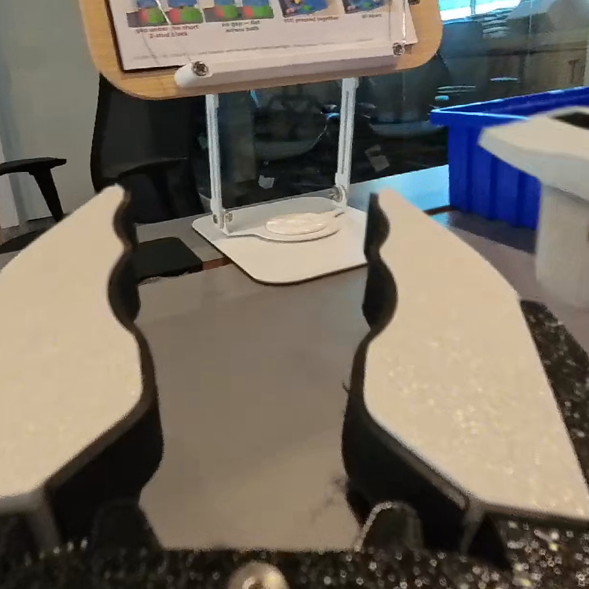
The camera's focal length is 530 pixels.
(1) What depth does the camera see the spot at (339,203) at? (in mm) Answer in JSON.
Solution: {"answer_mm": 572}
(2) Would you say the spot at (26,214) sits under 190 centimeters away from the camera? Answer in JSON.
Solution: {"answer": false}
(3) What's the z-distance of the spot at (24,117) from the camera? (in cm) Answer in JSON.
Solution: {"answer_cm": 327.0}
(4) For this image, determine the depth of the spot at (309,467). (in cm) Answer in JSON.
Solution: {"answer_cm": 24.0}
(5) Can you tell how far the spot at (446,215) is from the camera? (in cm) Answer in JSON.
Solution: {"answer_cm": 55.1}
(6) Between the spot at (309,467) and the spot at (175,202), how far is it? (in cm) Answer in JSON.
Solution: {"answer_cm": 123.1}
